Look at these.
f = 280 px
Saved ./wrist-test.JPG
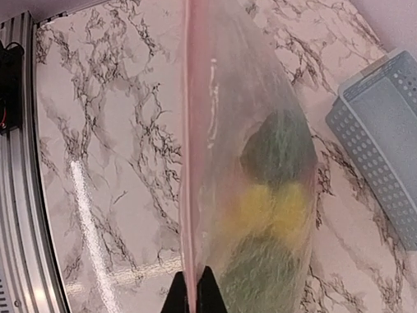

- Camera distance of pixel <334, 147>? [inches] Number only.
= 16.9
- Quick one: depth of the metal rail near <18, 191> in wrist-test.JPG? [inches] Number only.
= 15.3
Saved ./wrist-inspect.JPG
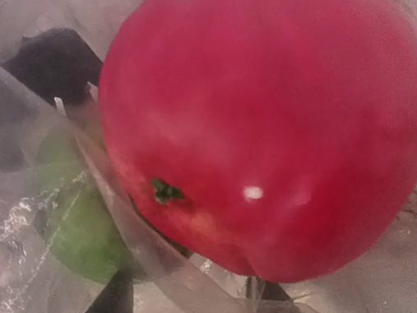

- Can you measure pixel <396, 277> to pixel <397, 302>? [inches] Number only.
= 0.4
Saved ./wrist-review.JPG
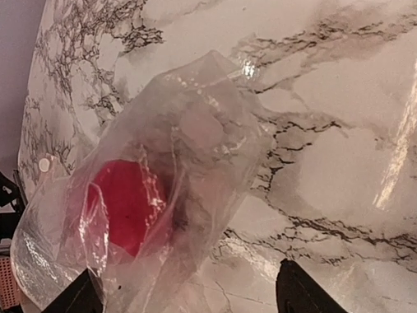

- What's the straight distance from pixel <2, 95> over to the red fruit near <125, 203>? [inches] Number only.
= 26.3
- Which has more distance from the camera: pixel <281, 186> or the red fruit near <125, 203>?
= red fruit near <125, 203>
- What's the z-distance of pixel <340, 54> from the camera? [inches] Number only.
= 4.7
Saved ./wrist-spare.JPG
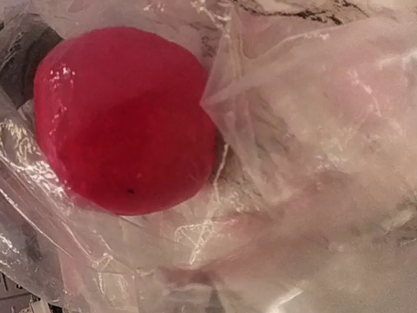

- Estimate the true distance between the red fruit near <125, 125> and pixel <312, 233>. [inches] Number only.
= 2.8
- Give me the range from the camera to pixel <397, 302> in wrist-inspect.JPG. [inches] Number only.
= 3.0
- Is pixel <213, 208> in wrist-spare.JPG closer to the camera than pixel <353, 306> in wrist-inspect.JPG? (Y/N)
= N
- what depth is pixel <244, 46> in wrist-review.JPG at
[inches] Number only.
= 6.2
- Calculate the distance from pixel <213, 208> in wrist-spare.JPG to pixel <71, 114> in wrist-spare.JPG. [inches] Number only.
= 2.8
